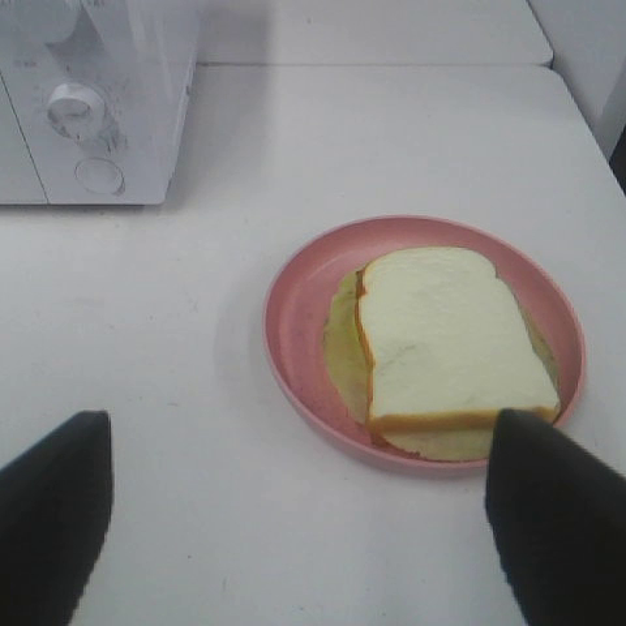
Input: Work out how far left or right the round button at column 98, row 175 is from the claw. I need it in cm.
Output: left by 14.8 cm
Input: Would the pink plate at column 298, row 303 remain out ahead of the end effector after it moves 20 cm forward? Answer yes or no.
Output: yes
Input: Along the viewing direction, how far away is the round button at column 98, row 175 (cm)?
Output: 49.9 cm
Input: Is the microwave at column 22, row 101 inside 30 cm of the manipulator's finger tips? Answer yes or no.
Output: no
